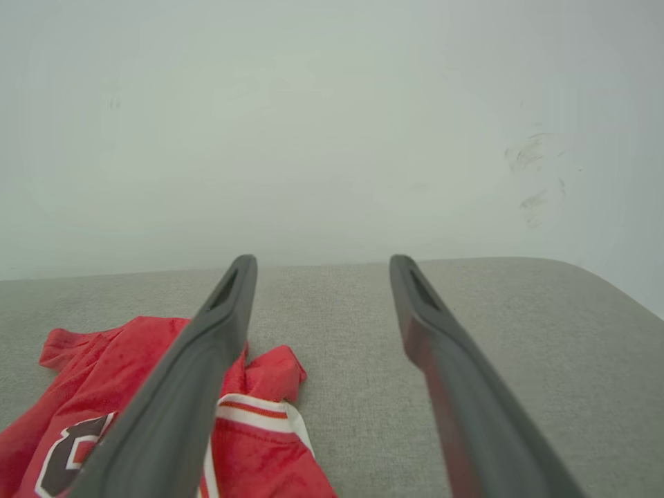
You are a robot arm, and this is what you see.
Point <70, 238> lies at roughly 70.3 centimetres from the camera.
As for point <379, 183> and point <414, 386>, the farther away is point <379, 183>.
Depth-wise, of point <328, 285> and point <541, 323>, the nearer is point <541, 323>.
